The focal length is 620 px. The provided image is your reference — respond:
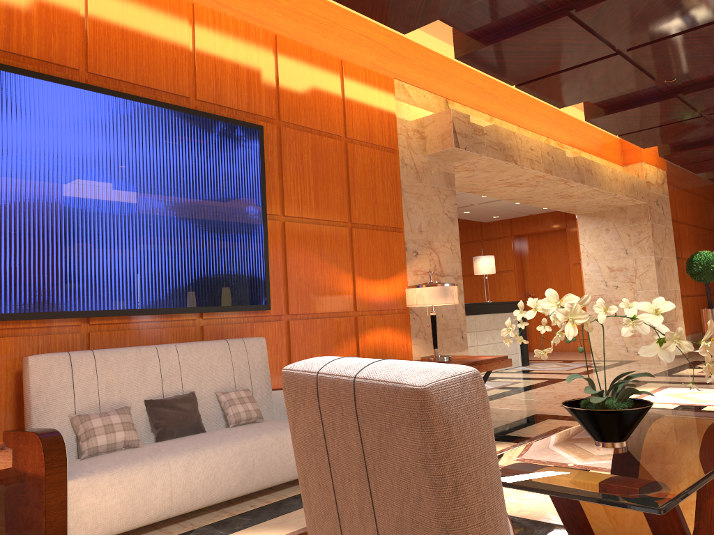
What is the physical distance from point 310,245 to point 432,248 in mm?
1821

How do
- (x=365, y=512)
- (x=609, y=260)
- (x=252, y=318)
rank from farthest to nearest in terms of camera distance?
1. (x=609, y=260)
2. (x=252, y=318)
3. (x=365, y=512)

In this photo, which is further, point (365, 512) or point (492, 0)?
point (492, 0)

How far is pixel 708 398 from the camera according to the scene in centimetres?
630

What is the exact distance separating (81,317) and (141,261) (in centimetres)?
52

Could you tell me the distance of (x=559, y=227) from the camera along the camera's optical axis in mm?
13448

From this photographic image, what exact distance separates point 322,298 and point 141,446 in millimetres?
2145

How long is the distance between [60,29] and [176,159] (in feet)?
3.45

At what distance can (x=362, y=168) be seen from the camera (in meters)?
5.81

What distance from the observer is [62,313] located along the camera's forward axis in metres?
3.58

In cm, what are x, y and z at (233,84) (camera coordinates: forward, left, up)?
(479, 96, 123)

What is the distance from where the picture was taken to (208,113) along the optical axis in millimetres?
4515

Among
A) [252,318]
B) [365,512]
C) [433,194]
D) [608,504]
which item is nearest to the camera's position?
[365,512]

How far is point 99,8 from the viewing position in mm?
4045

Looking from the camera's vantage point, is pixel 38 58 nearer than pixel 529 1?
Yes

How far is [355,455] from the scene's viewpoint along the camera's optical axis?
1.04m

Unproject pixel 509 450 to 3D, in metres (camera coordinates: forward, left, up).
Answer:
(2.40, -0.59, -0.81)

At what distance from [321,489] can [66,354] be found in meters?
2.70

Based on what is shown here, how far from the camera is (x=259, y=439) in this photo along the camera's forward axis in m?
3.67

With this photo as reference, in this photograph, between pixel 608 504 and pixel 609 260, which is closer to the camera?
pixel 608 504

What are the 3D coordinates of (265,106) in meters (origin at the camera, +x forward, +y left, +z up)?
(5.01, 0.74, 1.11)

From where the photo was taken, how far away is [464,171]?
7606 mm

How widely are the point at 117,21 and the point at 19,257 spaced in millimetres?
1728
